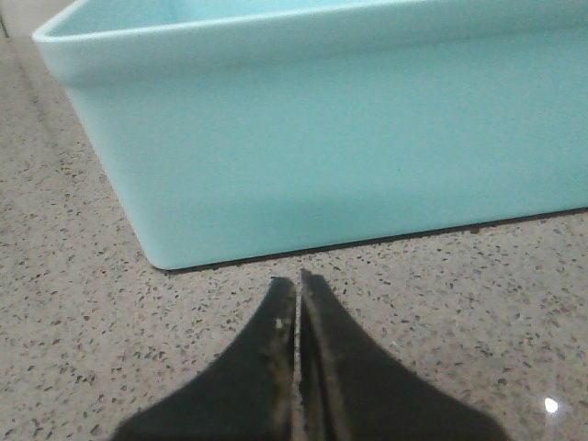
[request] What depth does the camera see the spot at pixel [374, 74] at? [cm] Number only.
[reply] 15.2
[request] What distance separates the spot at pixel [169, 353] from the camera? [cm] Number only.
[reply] 16.5
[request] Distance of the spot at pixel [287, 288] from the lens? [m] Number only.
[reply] 0.103
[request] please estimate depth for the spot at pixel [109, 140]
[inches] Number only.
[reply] 6.0
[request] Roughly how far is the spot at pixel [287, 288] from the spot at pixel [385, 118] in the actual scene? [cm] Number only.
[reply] 8.5
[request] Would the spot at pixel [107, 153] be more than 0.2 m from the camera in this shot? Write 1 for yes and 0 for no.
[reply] 0
